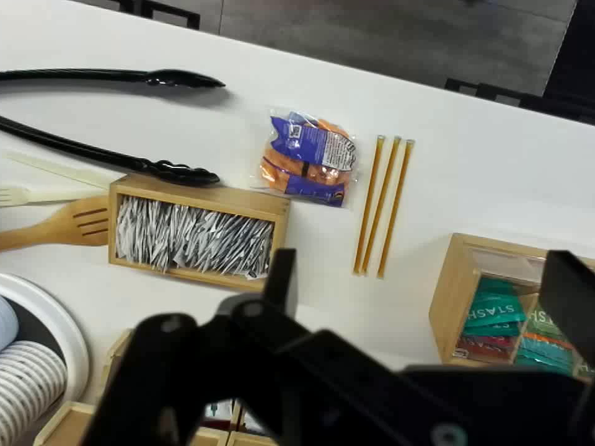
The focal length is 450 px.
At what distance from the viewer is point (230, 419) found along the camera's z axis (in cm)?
54.0

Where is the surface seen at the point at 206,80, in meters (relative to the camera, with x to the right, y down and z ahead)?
(-0.088, -0.139, 0.451)

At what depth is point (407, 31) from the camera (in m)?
1.177

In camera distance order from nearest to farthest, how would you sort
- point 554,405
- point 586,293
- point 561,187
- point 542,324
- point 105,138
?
point 554,405
point 586,293
point 542,324
point 561,187
point 105,138

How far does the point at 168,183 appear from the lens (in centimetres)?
49.0

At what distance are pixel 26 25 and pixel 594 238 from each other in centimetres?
63.8

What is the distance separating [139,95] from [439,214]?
13.60 inches

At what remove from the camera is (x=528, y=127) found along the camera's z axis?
17.86 inches

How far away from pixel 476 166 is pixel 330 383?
442mm

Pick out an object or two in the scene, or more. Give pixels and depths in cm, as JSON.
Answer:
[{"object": "snack packet", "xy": [310, 158], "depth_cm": 46.4}, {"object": "tea box", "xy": [450, 298], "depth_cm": 47.4}, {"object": "wooden fork", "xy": [44, 232], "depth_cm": 55.2}]

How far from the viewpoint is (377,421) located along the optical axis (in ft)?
0.234

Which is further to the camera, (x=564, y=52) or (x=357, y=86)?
(x=564, y=52)

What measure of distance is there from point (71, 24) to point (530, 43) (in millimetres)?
1106

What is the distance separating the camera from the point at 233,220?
1.527 ft

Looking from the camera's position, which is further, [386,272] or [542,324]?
[386,272]

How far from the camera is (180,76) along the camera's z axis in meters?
0.450

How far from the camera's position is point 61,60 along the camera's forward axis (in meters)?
0.487

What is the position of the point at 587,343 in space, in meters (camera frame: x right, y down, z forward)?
(0.084, 0.035, 0.125)
